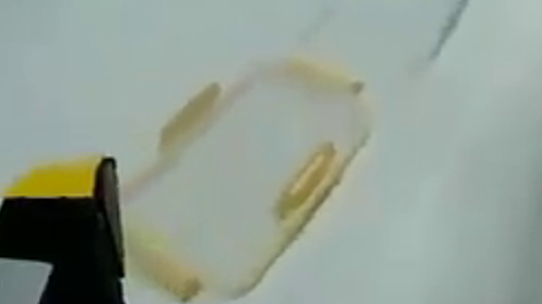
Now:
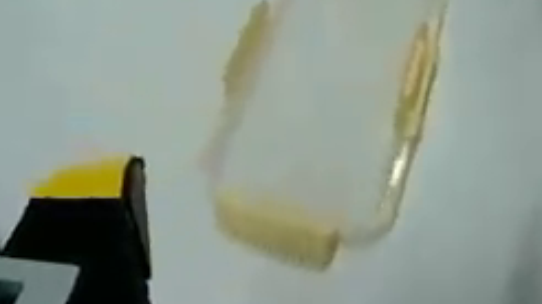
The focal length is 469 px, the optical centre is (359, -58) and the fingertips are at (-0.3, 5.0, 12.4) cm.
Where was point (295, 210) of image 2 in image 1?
[178, 253]
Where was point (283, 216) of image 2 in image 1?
[167, 254]
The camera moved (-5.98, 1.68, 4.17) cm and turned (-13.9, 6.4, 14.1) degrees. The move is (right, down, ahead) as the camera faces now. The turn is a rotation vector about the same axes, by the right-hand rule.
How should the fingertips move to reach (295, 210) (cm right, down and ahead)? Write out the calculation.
Match in image 1: (178, 253)
Lens distortion: too large to triangulate
Depth ~ 20.9 cm
Right of the camera ~ -3.3 cm
Down from the camera ~ 13.7 cm
Offset = (right, down, depth) - fingertips = (-3.3, 13.7, 20.9) - (-0.3, 5.0, 12.4) = (-3.0, 8.7, 8.5) cm
Between the fingers? no
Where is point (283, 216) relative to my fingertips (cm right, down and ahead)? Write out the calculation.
Match in image 1: (167, 254)
Lens distortion: too large to triangulate
Depth ~ 20.7 cm
Right of the camera ~ -3.9 cm
Down from the camera ~ 14.0 cm
Offset = (right, down, depth) - fingertips = (-3.9, 14.0, 20.7) - (-0.3, 5.0, 12.4) = (-3.6, 9.0, 8.3) cm
Between the fingers? no
